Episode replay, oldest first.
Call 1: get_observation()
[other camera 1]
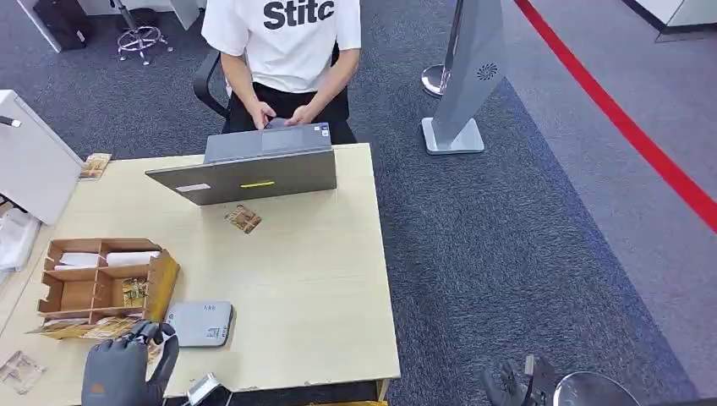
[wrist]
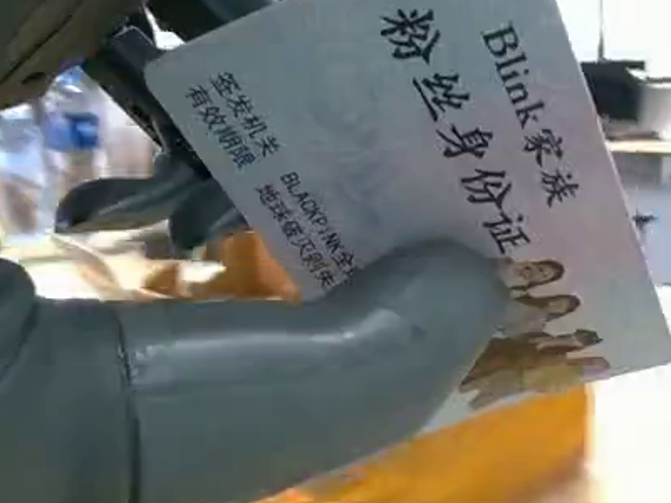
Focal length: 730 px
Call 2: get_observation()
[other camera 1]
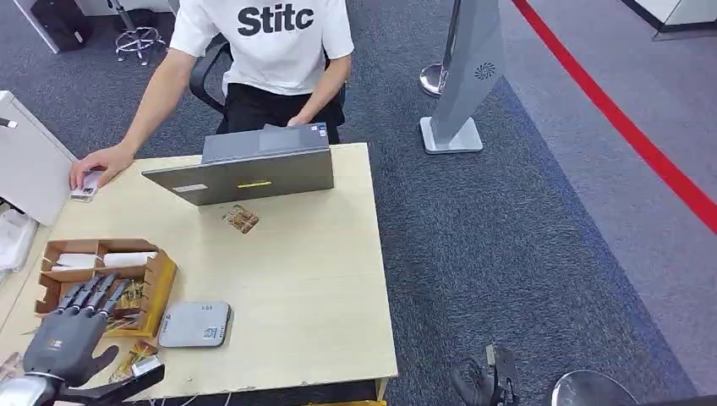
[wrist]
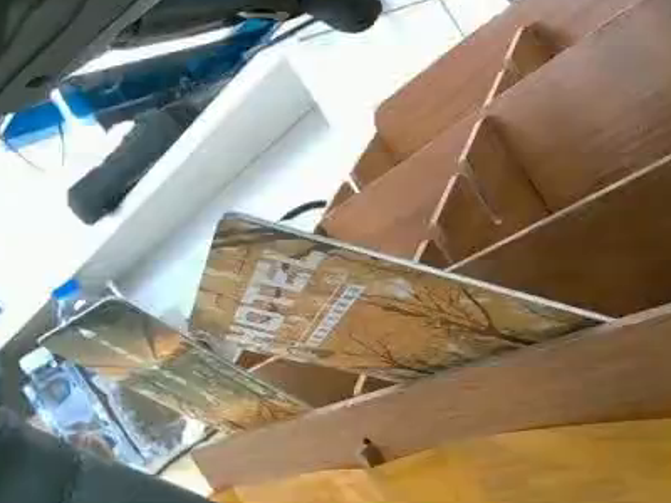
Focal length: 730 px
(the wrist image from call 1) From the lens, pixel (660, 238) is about 2599 millimetres away.
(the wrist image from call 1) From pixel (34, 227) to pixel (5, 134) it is 123 millimetres.
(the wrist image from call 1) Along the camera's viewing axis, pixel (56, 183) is 1004 millimetres out.
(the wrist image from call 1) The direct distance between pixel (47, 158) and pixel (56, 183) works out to 34 millimetres.
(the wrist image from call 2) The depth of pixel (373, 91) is 540 millimetres.
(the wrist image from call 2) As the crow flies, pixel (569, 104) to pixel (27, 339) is 1070 millimetres.
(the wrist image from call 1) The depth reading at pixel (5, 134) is 1010 millimetres.
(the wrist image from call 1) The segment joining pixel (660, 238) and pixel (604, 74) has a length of 694 millimetres.
